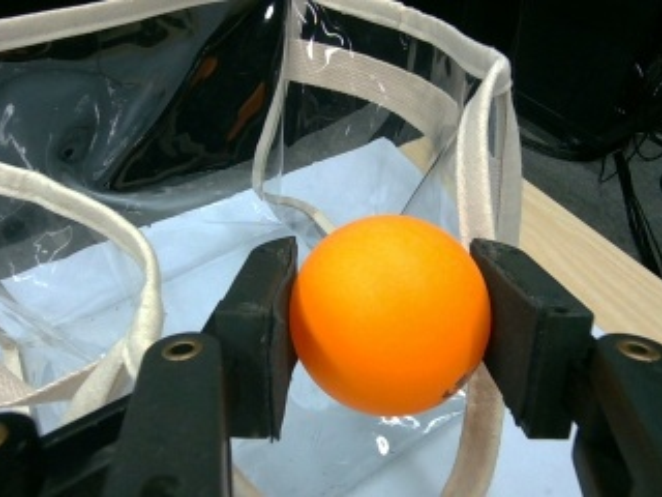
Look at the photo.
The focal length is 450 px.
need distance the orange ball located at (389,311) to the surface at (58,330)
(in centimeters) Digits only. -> 32.0
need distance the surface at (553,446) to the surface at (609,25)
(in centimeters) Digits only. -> 129.2
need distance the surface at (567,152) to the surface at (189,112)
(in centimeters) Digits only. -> 142.9
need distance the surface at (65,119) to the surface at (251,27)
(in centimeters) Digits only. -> 11.3
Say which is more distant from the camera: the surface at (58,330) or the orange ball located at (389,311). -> surface at (58,330)
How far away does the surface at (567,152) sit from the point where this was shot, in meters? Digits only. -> 1.405
